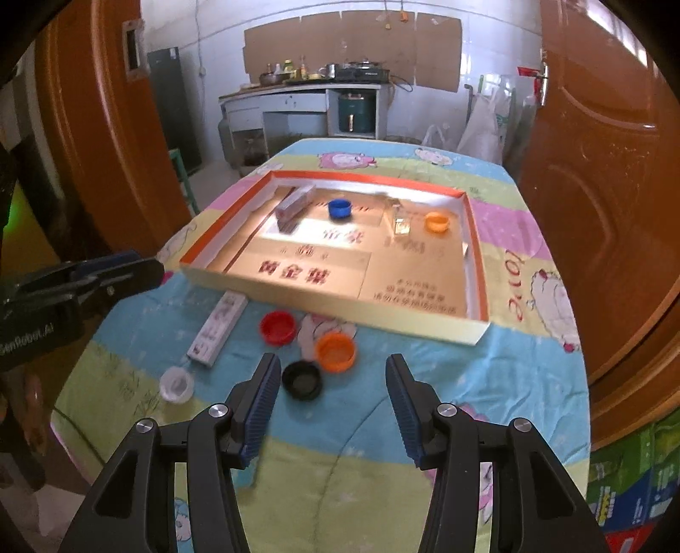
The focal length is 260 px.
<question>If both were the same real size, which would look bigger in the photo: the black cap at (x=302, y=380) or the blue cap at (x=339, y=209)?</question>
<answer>the black cap</answer>
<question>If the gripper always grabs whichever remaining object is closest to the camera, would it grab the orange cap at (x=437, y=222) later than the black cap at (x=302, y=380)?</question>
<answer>yes</answer>
